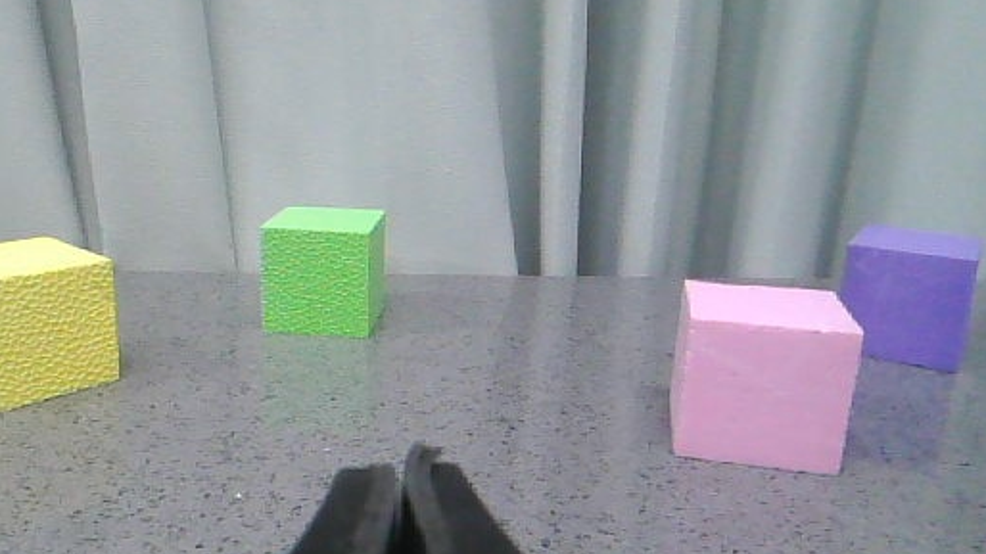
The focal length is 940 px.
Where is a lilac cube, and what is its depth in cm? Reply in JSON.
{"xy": [908, 278], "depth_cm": 48.8}
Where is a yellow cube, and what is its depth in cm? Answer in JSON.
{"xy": [22, 311], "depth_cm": 41.0}
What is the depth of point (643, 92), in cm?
64.5
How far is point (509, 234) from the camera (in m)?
0.66
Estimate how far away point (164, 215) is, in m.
0.64
